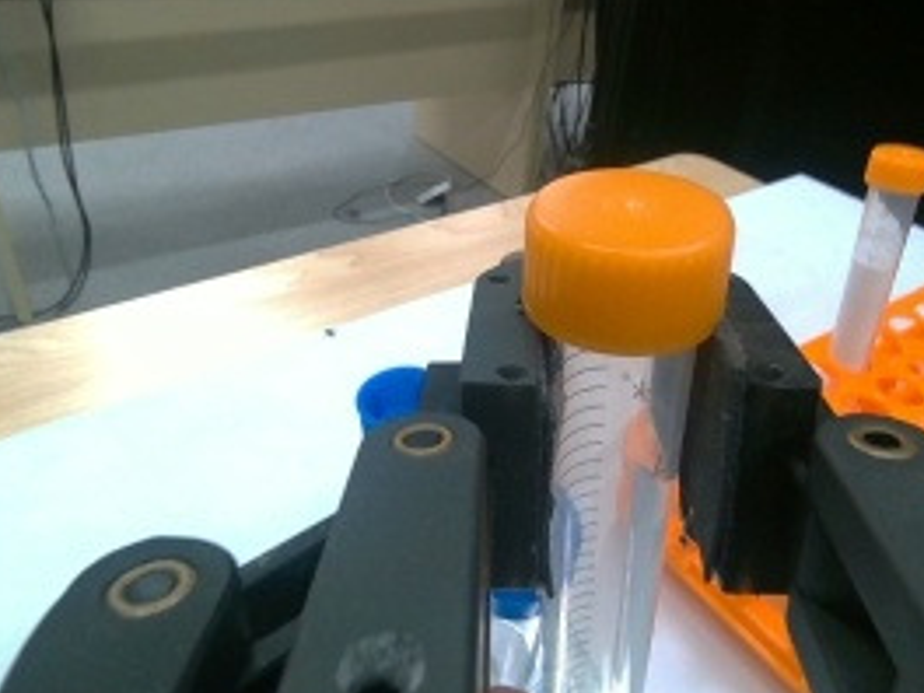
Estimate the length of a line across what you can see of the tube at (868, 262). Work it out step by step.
Actual size ~ 8.3 cm
Opposite edges: (836, 361), (907, 149)
Size in pixels = sqrt((907 - 836)**2 + (361 - 149)**2) = 224 px
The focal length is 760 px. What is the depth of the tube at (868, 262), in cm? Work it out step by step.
Distance from the camera = focal length * actual size / size in pixels = 760 * 8.3 / 224 = 28.2 cm
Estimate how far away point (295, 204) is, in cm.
188.1
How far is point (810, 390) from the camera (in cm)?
7.8
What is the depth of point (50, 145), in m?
1.286
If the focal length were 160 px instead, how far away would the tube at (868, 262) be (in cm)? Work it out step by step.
Distance from the camera = focal length * actual size / size in pixels = 160 * 8.3 / 224 = 5.9 cm
